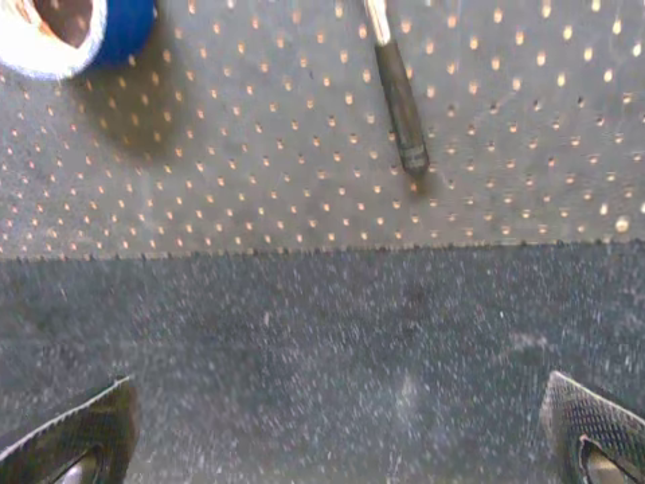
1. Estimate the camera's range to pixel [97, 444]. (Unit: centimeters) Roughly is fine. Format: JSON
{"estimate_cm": 8}
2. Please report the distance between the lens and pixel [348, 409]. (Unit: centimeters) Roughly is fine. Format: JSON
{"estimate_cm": 23}
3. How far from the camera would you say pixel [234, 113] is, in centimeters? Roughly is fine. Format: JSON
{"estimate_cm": 31}
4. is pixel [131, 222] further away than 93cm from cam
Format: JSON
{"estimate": false}
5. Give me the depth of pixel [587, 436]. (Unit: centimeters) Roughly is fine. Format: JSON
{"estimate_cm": 8}
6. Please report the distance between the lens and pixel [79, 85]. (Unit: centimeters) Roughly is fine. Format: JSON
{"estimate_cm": 32}
